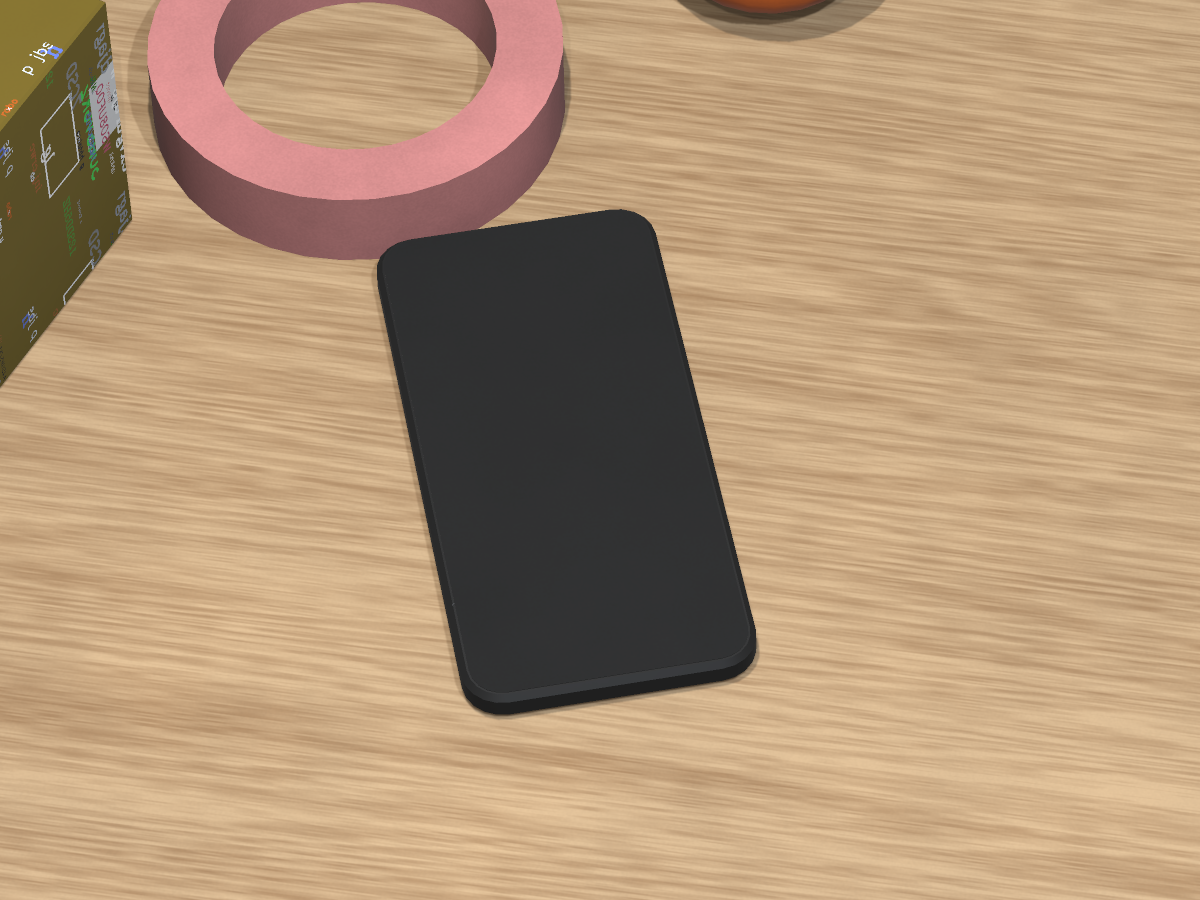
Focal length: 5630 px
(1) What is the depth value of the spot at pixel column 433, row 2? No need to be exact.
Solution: 1.5 m
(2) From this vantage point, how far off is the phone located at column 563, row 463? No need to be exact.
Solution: 1.4 m
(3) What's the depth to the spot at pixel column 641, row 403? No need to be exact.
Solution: 1.5 m
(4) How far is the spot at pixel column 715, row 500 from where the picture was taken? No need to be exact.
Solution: 1.4 m
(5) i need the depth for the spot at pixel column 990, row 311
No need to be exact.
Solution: 1.5 m
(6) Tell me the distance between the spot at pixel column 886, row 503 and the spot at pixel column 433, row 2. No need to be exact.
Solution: 0.2 m
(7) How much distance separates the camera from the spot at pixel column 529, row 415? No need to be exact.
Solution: 1.4 m
